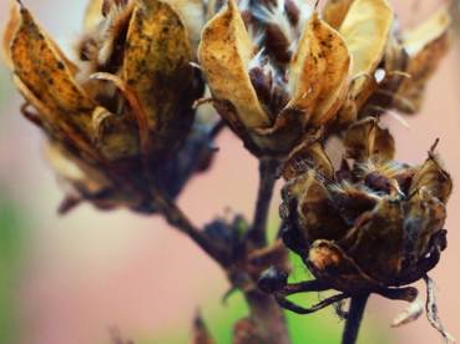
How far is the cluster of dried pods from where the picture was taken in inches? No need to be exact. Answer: Around 5 inches
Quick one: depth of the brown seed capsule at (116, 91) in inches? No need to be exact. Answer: Around 5 inches
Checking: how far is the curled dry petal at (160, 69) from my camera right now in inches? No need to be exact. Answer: Around 5 inches
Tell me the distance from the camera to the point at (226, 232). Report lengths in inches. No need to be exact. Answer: Around 5 inches
